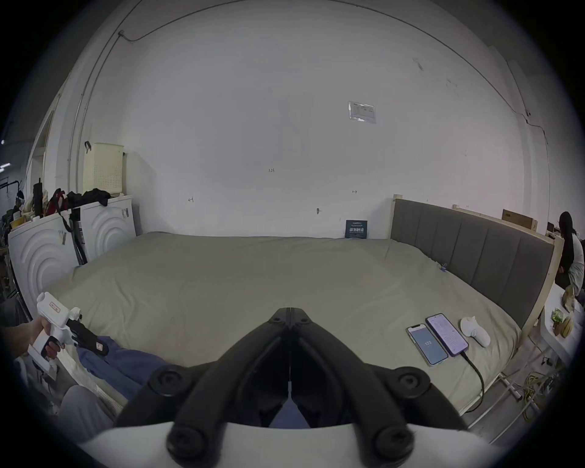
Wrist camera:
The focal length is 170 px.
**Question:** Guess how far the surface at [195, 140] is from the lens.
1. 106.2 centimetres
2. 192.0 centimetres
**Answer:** 1

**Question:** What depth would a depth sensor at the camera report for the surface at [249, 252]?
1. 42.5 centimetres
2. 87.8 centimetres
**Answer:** 2

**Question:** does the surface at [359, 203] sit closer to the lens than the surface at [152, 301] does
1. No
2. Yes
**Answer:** 1

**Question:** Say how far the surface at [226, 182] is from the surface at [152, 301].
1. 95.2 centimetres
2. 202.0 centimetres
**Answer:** 1

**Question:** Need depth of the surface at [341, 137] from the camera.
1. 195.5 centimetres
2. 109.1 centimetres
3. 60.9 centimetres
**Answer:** 2

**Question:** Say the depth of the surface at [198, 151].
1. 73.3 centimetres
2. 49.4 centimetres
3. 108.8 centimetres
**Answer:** 3

